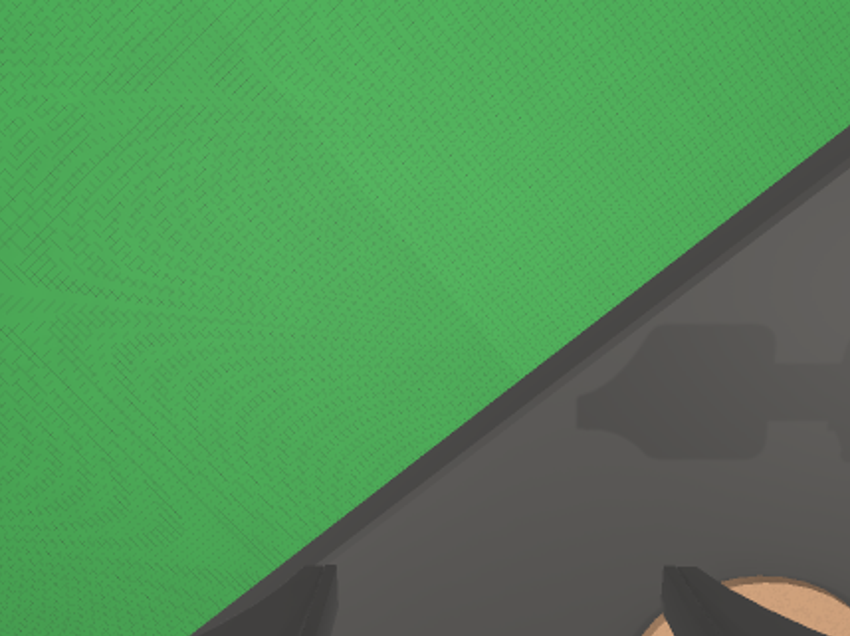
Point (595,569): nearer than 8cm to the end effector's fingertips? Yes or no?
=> No.
